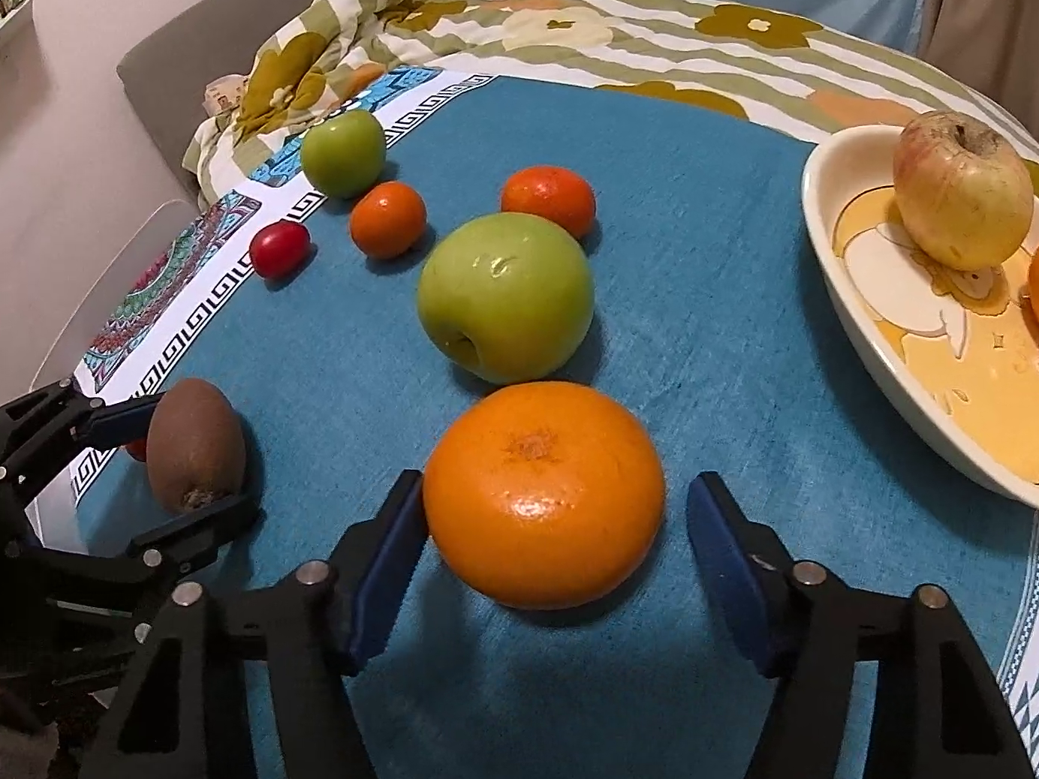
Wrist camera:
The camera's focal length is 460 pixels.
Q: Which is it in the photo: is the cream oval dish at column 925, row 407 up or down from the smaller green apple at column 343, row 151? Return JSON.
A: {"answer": "down"}
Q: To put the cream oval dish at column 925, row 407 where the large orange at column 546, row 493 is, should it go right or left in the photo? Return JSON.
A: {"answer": "left"}
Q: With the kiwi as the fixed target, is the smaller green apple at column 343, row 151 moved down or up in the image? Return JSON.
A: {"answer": "down"}
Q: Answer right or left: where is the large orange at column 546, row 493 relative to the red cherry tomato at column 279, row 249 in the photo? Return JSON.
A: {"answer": "right"}
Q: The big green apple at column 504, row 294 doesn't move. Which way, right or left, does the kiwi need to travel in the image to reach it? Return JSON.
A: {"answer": "right"}
